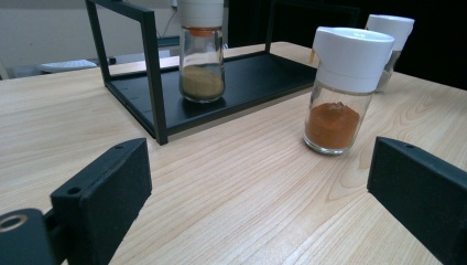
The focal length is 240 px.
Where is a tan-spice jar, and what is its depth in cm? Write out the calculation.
Position in the image: (202, 52)
Endpoints: (181, 51), (223, 51)
Apparent size = 223 - 181 = 42 px
True size ≈ 5.8 cm
Distance = focal length × true size / apparent size = 240 × 5.8 / 42 = 33.1 cm
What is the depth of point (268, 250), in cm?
18.6
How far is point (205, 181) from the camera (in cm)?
24.3
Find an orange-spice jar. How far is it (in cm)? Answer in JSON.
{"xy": [337, 94], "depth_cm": 24.9}
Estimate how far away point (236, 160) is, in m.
0.273
